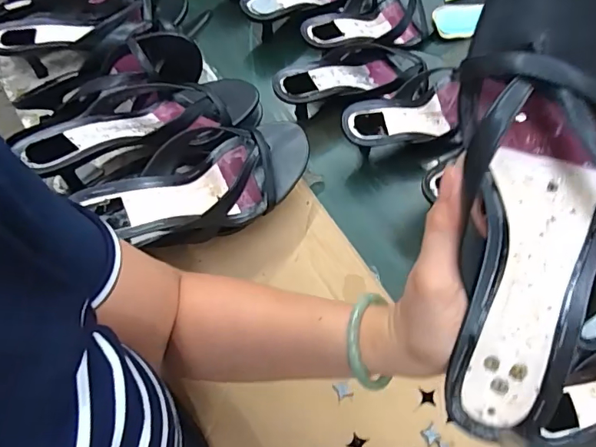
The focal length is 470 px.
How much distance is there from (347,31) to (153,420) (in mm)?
524

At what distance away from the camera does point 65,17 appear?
622mm

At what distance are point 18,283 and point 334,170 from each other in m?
0.416

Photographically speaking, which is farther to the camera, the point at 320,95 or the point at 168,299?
the point at 320,95

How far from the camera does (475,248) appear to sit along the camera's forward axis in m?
0.247

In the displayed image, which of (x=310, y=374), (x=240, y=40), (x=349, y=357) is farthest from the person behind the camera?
(x=240, y=40)

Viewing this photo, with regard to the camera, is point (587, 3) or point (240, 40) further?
point (240, 40)

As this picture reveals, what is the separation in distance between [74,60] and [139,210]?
33.1cm

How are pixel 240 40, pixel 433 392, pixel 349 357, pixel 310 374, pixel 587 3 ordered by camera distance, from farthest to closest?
pixel 240 40 → pixel 433 392 → pixel 310 374 → pixel 349 357 → pixel 587 3

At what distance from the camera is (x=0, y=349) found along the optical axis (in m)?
0.205

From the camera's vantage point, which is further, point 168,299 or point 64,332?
point 168,299

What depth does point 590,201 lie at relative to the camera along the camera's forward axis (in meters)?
0.236

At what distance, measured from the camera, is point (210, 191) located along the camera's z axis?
47.0cm

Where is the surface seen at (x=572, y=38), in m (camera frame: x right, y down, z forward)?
(0.132, -0.089, 0.216)

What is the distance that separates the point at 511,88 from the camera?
0.202 metres

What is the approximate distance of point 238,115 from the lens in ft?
1.680

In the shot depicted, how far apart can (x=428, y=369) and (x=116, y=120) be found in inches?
15.28

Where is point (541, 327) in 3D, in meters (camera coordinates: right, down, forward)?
(0.126, 0.053, 0.233)

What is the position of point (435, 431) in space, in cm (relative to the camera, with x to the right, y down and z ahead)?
(12.5, 18.7, 41.6)

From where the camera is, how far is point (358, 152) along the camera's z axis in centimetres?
58.6

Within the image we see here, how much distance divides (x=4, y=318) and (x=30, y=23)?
1.714 feet

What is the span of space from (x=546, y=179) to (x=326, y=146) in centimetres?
37.1

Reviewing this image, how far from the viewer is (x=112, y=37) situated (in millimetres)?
540
